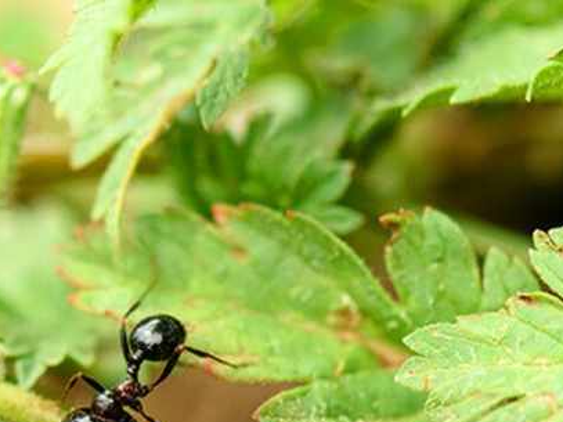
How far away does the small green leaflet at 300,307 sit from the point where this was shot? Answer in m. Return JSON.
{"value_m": 0.122}
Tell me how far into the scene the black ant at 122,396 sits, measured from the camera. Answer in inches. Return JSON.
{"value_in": 4.8}
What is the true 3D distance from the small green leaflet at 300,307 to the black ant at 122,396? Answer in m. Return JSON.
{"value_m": 0.009}
